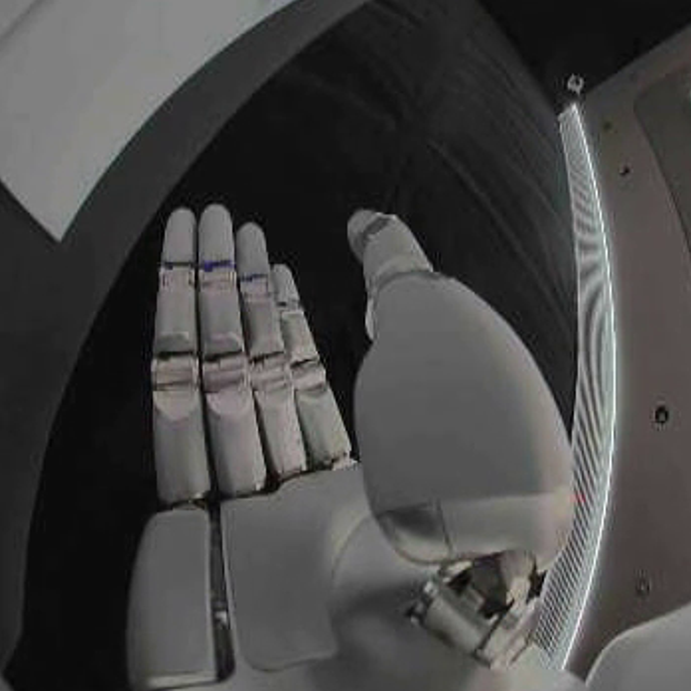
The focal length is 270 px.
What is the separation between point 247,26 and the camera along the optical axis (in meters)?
0.16

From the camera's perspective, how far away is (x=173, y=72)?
0.12 m

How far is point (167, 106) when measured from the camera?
141mm

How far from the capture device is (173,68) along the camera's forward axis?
0.12m
